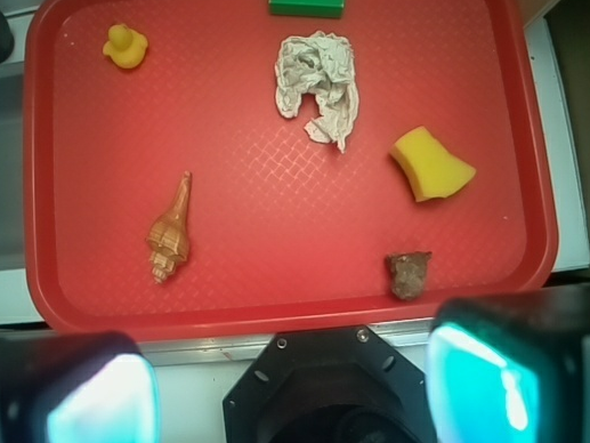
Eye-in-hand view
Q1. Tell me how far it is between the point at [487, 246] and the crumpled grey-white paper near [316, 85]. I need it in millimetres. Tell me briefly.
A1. About 194 millimeters.

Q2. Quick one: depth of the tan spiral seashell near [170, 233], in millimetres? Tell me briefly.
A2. Roughly 288 millimeters from the viewpoint.

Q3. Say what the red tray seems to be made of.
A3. It seems to be made of plastic.

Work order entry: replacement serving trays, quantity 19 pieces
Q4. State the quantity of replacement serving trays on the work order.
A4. 19 pieces

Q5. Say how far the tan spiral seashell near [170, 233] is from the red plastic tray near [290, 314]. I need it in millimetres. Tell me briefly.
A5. It's about 111 millimeters.

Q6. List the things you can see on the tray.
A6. There is a small yellow duck, a green block, a crumpled whitish sheet, a yellow spongy piece, a spiral shell and a small brown lump.

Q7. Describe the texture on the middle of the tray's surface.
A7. It has a fine crisscross, diamond-like texture that catches the light.

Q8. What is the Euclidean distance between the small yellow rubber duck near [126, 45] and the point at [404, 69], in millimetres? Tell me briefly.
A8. It comes to 235 millimeters.

